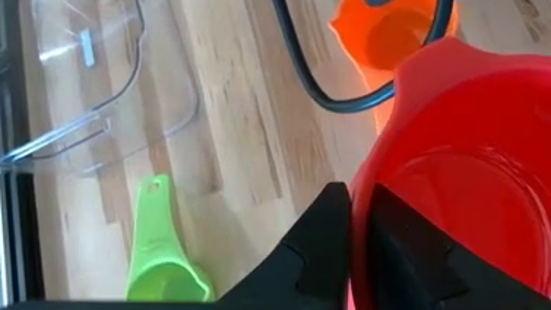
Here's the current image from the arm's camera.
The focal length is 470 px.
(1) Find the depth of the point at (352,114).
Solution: 14.7 inches
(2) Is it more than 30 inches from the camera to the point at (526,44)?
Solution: no
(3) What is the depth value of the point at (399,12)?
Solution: 14.3 inches
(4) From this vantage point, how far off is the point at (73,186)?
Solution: 17.6 inches
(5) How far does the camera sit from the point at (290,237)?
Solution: 3.1 inches
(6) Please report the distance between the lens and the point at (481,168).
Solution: 5.2 inches
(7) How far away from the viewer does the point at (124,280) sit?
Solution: 16.2 inches
